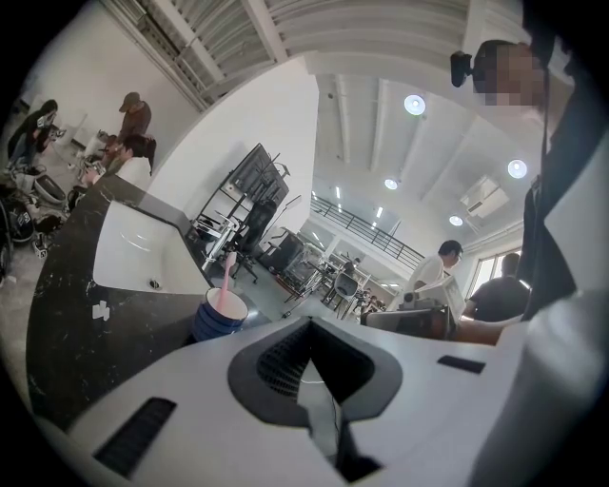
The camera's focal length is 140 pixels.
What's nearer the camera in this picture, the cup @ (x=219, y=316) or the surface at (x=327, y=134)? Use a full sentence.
Measured from the camera, the closer of the cup @ (x=219, y=316) and the surface at (x=327, y=134) is the cup @ (x=219, y=316).
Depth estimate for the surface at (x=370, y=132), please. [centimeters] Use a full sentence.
The surface at (x=370, y=132) is at a depth of 471.3cm.
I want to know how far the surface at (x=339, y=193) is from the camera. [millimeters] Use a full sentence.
From where the picture was taken, the surface at (x=339, y=193) is about 8529mm away.
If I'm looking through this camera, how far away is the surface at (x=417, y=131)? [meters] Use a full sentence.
Relative to the camera, the surface at (x=417, y=131) sits at a depth of 3.295m.
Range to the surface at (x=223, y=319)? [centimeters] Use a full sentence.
The z-distance from the camera to the surface at (x=223, y=319) is 16.7cm.
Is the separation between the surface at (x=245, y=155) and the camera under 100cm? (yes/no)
No
